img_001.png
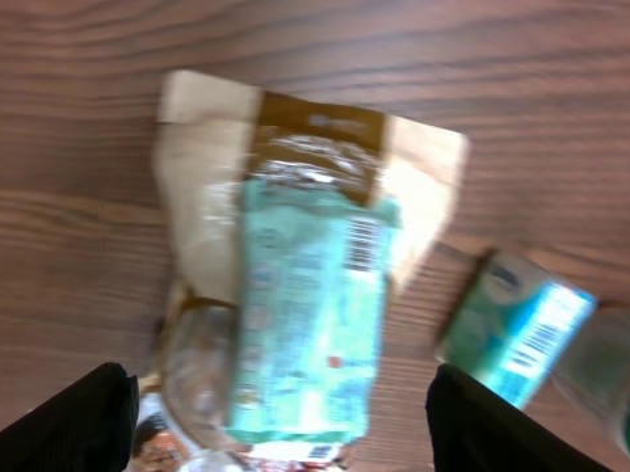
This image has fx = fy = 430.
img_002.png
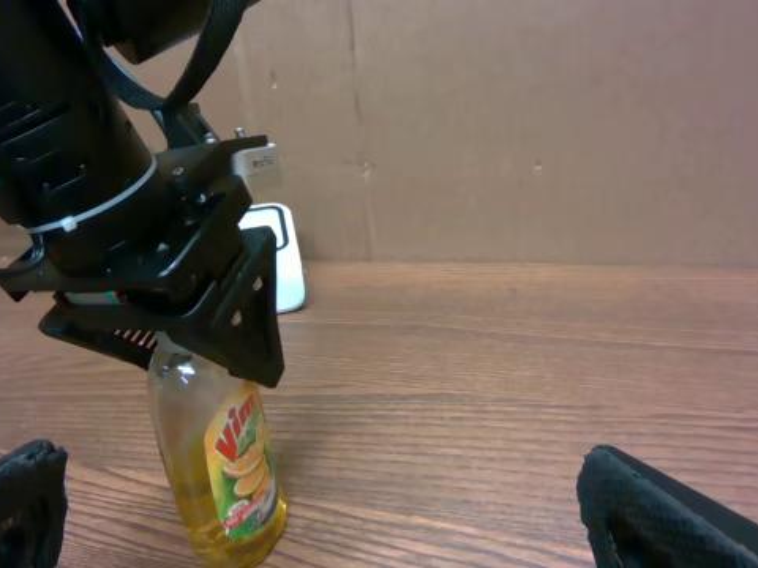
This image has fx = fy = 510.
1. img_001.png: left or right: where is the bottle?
right
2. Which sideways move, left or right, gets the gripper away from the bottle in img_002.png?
right
